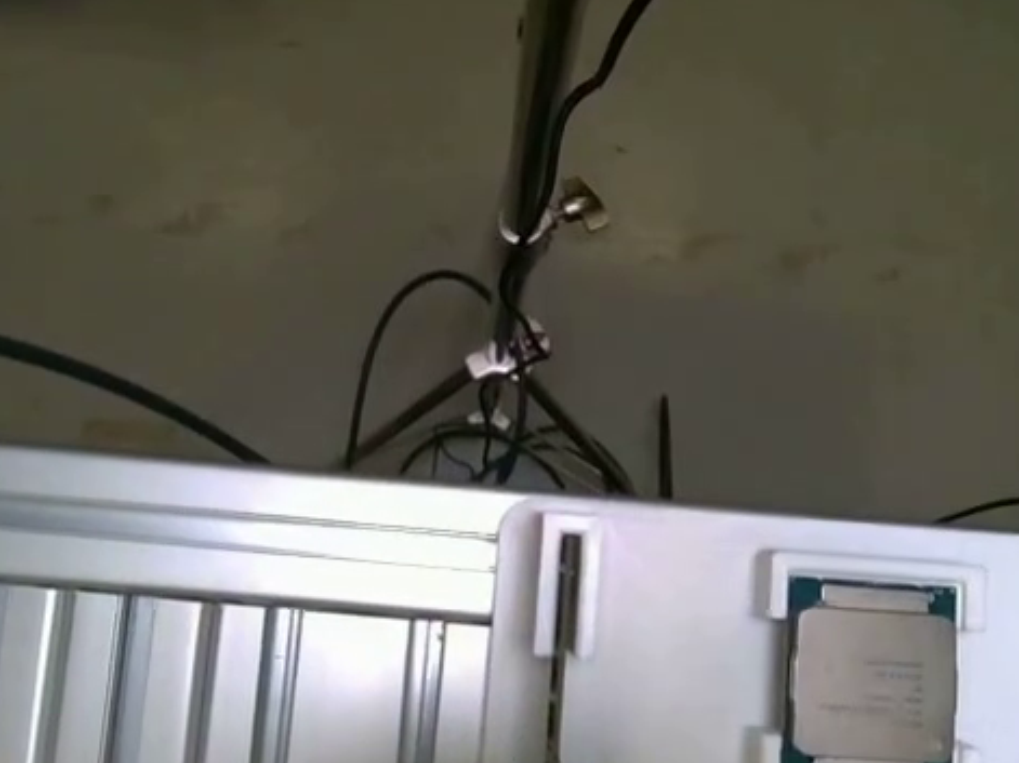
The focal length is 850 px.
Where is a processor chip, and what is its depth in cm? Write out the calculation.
Position in the image: (872, 649)
Endpoints: (788, 679), (954, 688)
Size in the image = √((954 - 788)² + (688 - 679)²) = 166 px
True size ≈ 4.3 cm
Distance = focal length × true size / size in the image = 850 × 4.3 / 166 = 22.0 cm
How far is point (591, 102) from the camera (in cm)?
118.3
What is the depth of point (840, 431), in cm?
112.6
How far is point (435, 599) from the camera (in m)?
0.23
